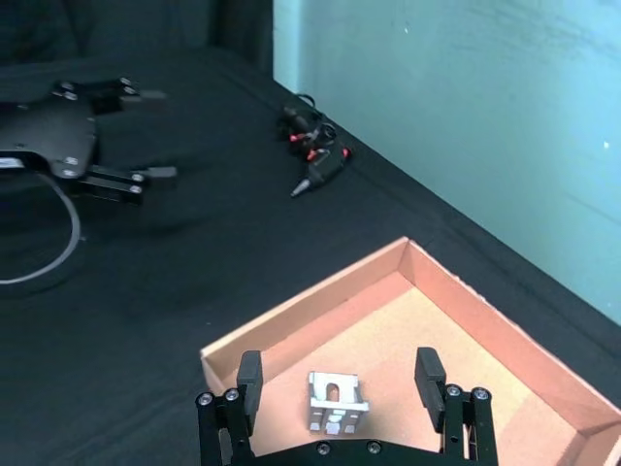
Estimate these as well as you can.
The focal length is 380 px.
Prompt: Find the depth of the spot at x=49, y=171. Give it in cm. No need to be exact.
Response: 26 centimeters

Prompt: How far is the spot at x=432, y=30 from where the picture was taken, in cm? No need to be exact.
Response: 68 centimeters

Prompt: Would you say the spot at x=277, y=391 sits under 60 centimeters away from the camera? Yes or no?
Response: yes

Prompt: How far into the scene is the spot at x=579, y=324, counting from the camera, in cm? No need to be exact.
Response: 35 centimeters

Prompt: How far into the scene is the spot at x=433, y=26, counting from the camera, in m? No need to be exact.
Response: 0.68 meters

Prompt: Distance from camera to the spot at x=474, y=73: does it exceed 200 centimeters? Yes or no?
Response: no

